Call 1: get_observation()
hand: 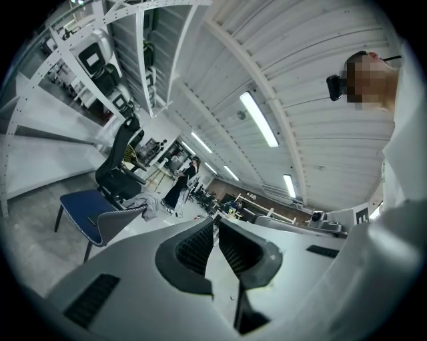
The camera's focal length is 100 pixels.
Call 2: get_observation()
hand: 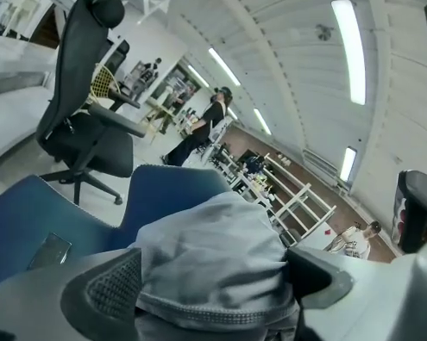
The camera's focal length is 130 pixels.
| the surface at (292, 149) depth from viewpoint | 4.3 m |
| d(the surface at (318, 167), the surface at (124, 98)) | 4.7 m |
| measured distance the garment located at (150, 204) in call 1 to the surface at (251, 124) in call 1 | 2.6 m |
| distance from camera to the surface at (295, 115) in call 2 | 3.0 m |
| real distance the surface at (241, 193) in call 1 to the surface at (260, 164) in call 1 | 2.1 m |
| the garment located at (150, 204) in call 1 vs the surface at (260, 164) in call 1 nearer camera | The garment located at (150, 204) in call 1 |
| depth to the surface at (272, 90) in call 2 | 2.9 m |
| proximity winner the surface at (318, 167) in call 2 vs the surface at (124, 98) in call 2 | The surface at (124, 98) in call 2 |
